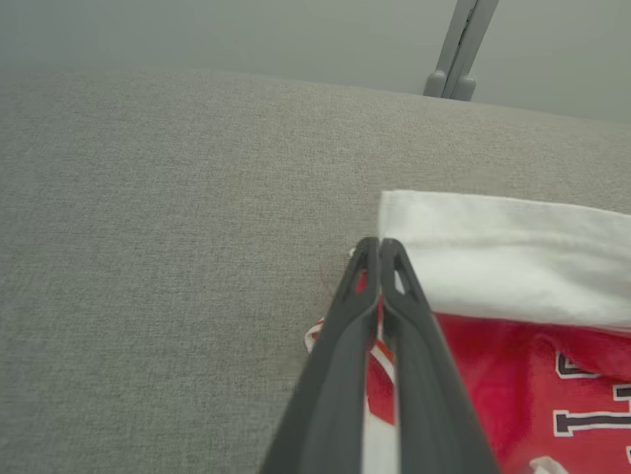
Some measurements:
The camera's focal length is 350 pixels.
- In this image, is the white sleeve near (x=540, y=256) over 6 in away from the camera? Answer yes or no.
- no
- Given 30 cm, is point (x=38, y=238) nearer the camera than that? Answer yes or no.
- yes
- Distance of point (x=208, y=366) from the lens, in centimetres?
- About 17.9 cm from the camera.
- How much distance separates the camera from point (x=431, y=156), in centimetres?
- Point (x=431, y=156) sits about 28.8 cm away.
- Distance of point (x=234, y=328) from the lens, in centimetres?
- 19.0 cm, roughly.
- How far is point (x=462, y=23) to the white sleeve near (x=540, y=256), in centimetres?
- My estimate is 67.0 cm.
